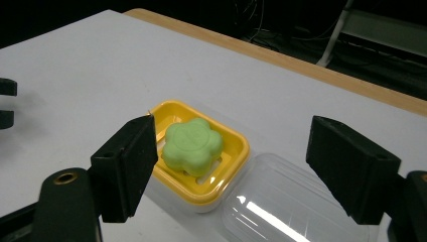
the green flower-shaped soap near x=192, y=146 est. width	6 cm.
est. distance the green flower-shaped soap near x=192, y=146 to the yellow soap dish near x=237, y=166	5 cm.
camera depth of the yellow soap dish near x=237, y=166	22 cm.
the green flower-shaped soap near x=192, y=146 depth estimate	22 cm.
